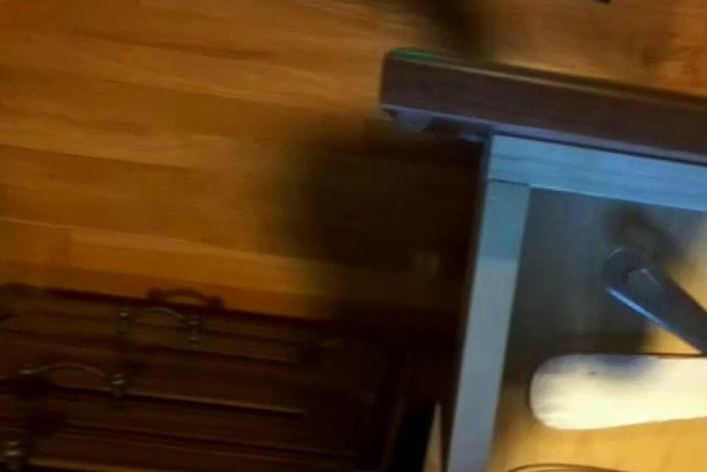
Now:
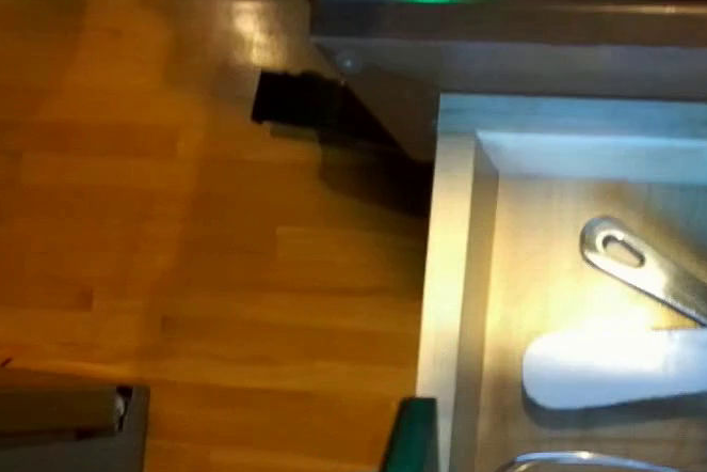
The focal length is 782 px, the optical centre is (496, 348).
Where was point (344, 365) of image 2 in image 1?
[228, 140]
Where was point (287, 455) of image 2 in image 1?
[165, 238]
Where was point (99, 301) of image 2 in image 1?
out of view
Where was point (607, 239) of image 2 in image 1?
moved
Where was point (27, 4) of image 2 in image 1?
out of view
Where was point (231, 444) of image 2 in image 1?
[98, 223]
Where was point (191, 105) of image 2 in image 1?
out of view
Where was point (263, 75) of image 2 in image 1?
out of view
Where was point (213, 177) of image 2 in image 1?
out of view
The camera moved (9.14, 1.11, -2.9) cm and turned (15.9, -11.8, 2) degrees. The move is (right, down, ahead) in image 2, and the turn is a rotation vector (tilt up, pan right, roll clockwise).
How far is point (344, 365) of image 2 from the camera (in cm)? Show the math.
Same point in image 1: (228, 140)
Lens distortion: small
Corrected for the turn = (228, 140) rotated by (-15.9, 11.8, -2) degrees = (402, 373)
Parallax in x = 402 - 344 = 58 px
Pixels from centre = 402 - 496 = -94 px
Depth = (focal length × move right - pixels from centre × move ahead) / parallax = (782 × 9.14 - (-94) × (-2.9)) / 58 = (7147.48 - 272.6) / 58 = 6874.88 / 58 = 118.5 cm
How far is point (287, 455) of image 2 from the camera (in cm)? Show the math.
Same point in image 1: (165, 238)
Lens distortion: small
Corrected for the turn = (165, 238) rotated by (-15.9, 11.8, -2) degrees = (343, 465)
Parallax in x = 343 - 287 = 56 px
Pixels from centre = 343 - 496 = -153 px
Depth = (focal length × move right - pixels from centre × move ahead) / parallax = (782 × 9.14 - (-153) × (-2.9)) / 56 = (7147.48 - 443.7) / 56 = 6703.78 / 56 = 119.7 cm
